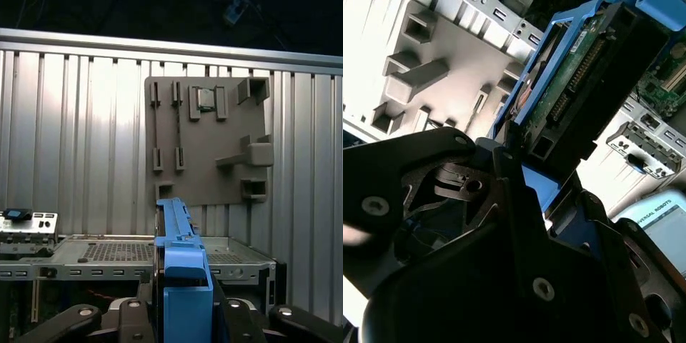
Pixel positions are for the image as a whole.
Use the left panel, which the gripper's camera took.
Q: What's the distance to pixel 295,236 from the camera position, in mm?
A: 505 mm
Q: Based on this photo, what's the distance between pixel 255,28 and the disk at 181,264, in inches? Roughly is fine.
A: 60 in
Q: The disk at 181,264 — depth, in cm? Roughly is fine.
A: 11 cm
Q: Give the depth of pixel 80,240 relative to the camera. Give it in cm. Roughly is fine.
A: 40 cm
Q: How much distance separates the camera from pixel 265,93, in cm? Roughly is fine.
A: 46 cm
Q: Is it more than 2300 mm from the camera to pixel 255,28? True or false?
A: false
